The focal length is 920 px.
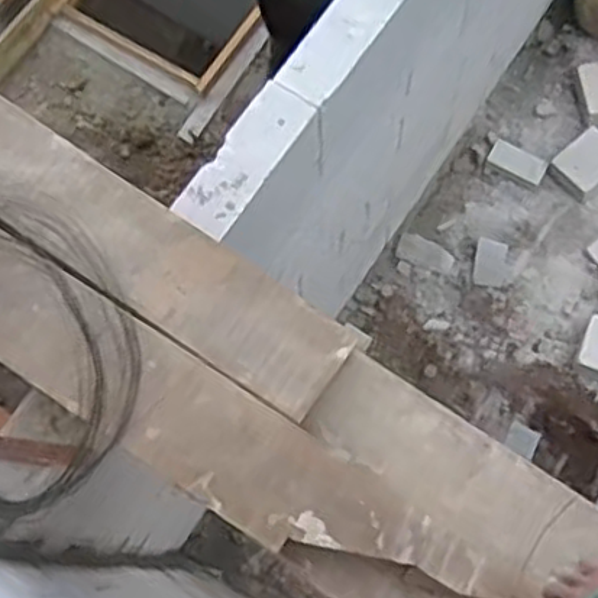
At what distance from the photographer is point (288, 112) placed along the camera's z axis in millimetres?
1546

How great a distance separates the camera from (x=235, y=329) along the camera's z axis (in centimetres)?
126.4

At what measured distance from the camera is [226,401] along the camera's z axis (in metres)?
1.231

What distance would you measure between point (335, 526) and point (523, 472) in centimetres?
28.3

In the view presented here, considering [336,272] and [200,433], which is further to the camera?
[336,272]

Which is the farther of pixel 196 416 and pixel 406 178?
pixel 406 178

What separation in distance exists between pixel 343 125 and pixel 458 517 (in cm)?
143.7

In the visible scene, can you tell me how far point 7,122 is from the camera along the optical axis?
135.6 centimetres

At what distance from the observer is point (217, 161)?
1523 millimetres

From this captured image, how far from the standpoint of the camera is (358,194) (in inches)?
100.64

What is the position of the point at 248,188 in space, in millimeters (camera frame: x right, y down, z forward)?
(-84, -183, 1524)

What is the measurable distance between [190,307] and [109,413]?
0.178m

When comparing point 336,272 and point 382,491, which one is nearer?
point 382,491

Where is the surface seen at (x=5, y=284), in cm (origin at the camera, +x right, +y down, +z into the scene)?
(-40.1, -2.0, 125.9)

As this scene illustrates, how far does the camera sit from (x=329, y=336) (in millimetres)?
1263

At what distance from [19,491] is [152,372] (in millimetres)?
321

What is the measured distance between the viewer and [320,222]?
2.579 meters

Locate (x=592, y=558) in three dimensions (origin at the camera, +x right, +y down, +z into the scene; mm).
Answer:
(392, 345, 1229)

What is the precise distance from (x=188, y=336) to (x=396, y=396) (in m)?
0.307

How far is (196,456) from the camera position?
1.208 m

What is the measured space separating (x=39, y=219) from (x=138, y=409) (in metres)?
0.304
